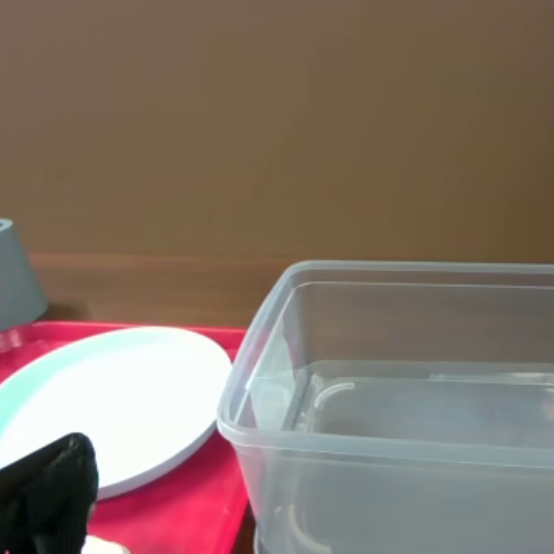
TCP to the red tray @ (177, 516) along tool axis ... 14 cm
sideways and up-down gripper shift to the red tray ... 10 cm left, then 18 cm down
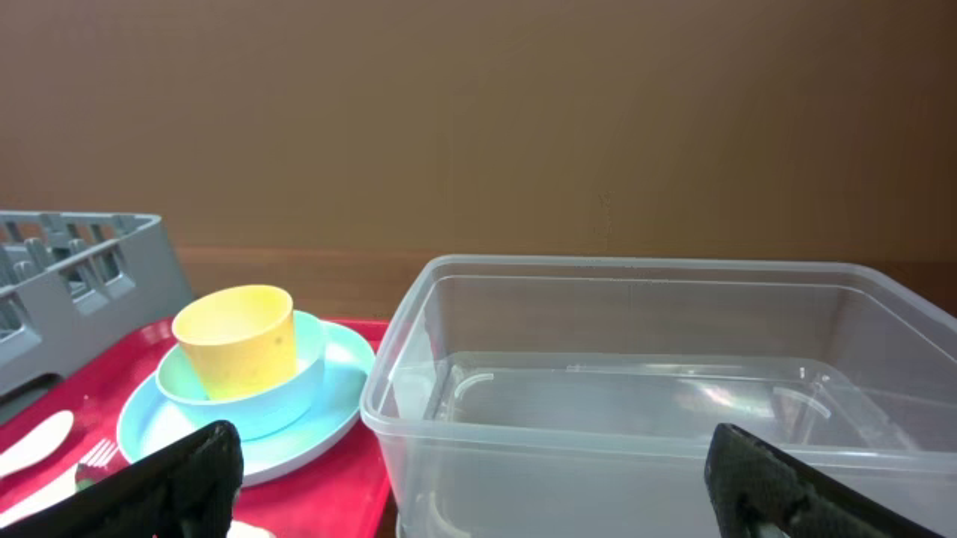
TCP to the white spoon along tool axis ... 18 cm
sideways and up-down gripper shift to the red tray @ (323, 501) ... 9 cm left, then 19 cm down
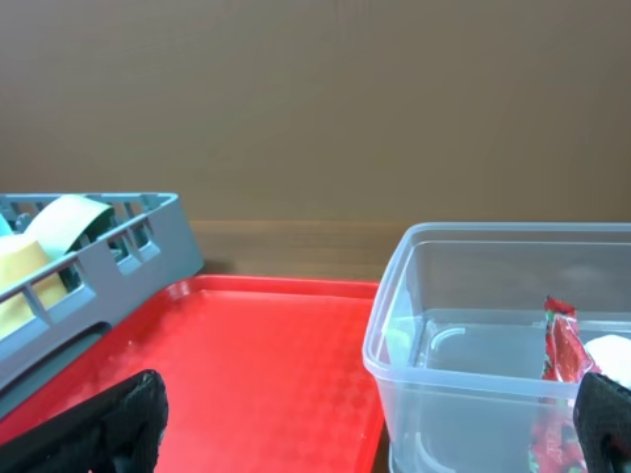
TCP to the white tissue along tool axis ... 16 cm
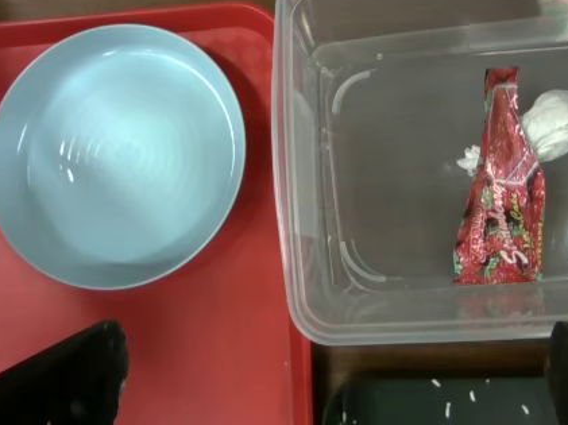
TCP to the white tissue @ (557, 120) along tool axis ... 19 cm
